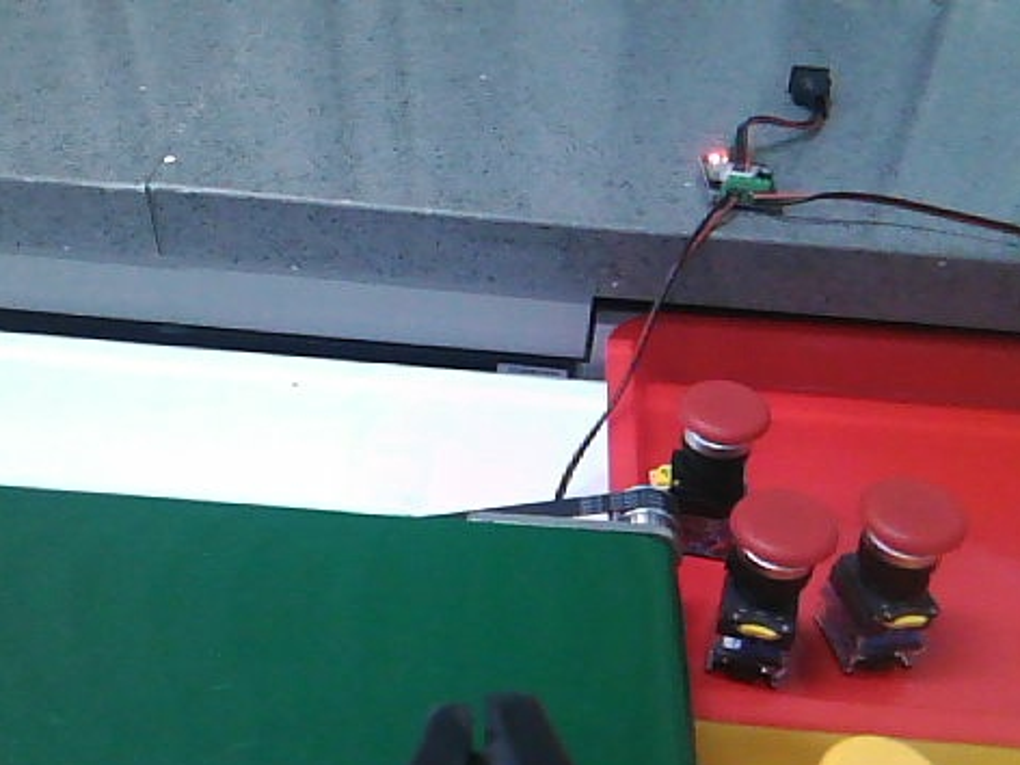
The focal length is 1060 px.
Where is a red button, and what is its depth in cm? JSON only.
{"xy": [785, 528], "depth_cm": 38.2}
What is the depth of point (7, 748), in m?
0.31
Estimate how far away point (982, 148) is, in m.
0.58
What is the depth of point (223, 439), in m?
0.52
